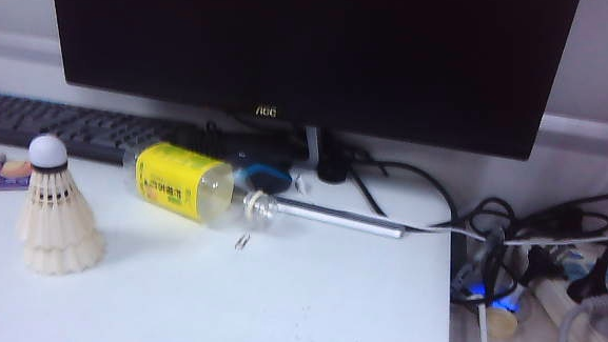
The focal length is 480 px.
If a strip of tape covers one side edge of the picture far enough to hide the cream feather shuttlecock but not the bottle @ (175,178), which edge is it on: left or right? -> left
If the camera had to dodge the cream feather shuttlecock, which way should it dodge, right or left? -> right
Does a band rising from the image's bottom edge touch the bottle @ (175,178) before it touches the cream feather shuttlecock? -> no
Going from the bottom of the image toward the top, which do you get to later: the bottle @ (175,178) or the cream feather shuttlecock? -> the bottle
